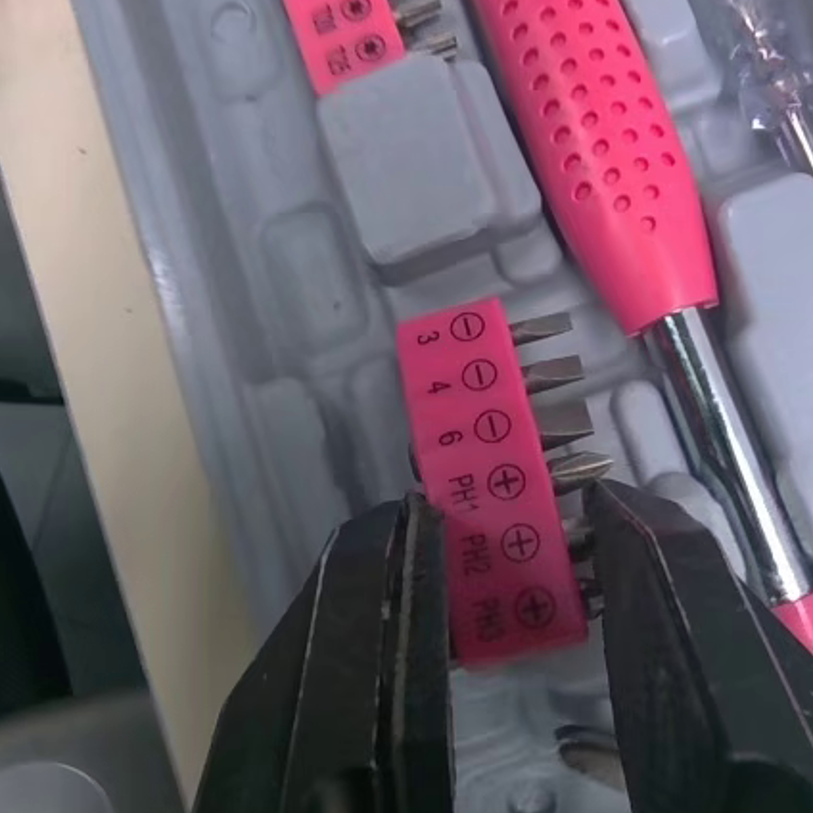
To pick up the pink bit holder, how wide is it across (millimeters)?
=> roughly 16 mm
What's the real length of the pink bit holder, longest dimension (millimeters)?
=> roughly 48 mm
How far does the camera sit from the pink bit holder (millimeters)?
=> roughly 102 mm
